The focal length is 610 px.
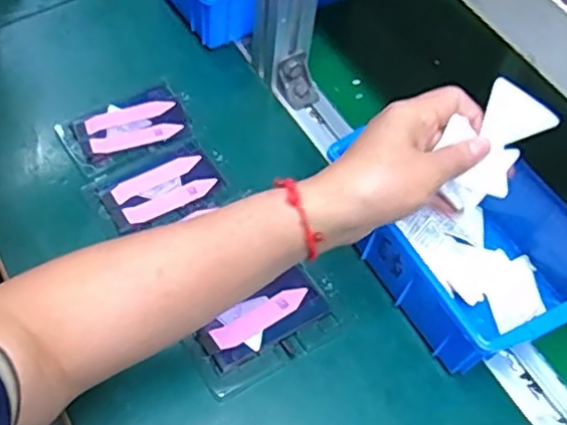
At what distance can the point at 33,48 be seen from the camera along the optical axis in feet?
2.07

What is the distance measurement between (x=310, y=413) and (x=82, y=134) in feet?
1.07

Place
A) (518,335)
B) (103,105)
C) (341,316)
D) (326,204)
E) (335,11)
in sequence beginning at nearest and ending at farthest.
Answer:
(326,204) < (518,335) < (341,316) < (103,105) < (335,11)

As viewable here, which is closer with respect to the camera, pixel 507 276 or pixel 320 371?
pixel 320 371

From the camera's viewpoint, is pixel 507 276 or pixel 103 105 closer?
pixel 507 276

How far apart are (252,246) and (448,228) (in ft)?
0.72

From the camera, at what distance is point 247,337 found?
46.2 cm

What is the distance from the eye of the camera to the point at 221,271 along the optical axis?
370mm

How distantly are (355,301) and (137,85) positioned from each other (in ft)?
0.97

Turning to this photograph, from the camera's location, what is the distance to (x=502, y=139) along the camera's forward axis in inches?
16.49

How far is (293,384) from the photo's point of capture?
1.476 feet

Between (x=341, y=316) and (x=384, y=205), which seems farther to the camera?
(x=341, y=316)

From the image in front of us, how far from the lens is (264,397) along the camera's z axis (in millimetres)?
443

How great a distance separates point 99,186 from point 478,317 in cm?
33.1

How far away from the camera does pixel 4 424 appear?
0.919 feet

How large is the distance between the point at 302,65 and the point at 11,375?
1.372 ft

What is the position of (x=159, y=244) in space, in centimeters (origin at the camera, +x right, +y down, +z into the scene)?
(-7.7, 2.0, 37.0)

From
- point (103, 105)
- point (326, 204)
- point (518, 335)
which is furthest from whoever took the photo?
point (103, 105)

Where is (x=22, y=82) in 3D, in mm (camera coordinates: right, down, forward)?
(-260, -127, 606)

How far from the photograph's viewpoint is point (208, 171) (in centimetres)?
55.1

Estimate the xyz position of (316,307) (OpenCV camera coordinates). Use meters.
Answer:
(0.024, 0.077, 0.486)

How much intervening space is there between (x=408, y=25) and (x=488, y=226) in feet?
1.08

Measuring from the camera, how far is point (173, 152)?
0.56 m
